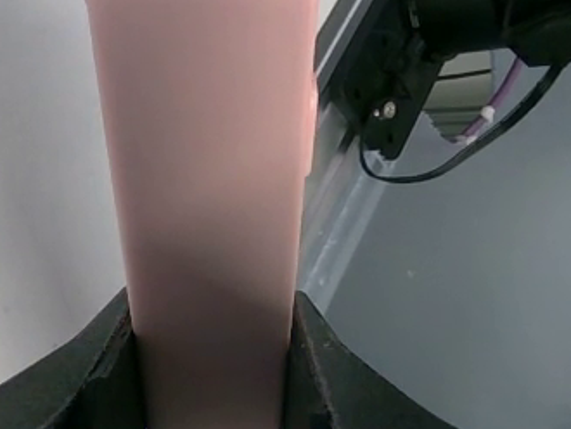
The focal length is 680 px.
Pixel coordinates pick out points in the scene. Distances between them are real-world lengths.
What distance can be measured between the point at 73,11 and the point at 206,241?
8.12 inches

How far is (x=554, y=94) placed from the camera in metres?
0.592

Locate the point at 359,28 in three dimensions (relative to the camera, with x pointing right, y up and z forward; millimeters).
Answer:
(42, 107, 394)

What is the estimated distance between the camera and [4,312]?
260 millimetres

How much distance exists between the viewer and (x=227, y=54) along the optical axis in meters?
0.083

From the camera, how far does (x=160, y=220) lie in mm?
99

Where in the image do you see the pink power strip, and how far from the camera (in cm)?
(199, 149), 9.2 cm

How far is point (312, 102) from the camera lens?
3.59 inches

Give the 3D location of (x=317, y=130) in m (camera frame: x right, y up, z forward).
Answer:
(0.017, 0.047, 0.382)

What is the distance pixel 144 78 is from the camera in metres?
0.085

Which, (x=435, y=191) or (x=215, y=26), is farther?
(x=435, y=191)

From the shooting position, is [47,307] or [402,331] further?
[402,331]

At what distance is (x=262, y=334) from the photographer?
0.115 meters

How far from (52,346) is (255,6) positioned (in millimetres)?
231

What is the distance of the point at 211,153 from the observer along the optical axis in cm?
9.2

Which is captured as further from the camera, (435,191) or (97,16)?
(435,191)

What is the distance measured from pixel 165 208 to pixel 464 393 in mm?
465
